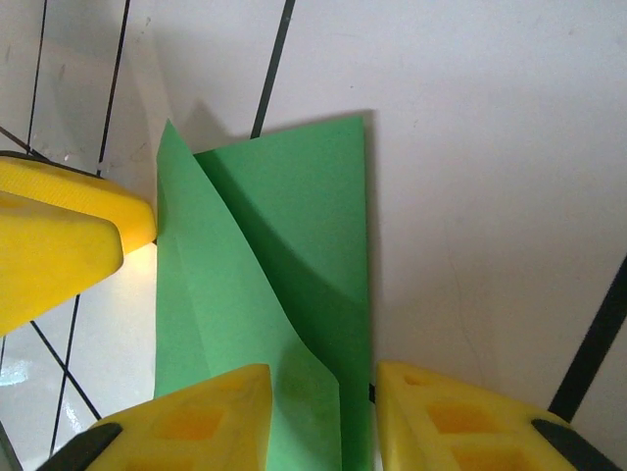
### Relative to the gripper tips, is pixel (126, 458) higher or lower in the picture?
lower

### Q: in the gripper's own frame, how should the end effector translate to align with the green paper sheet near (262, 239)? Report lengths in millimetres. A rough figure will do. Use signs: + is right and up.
-18, 20

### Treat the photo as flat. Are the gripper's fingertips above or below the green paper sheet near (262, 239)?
below

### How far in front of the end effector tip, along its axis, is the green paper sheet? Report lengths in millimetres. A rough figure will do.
37

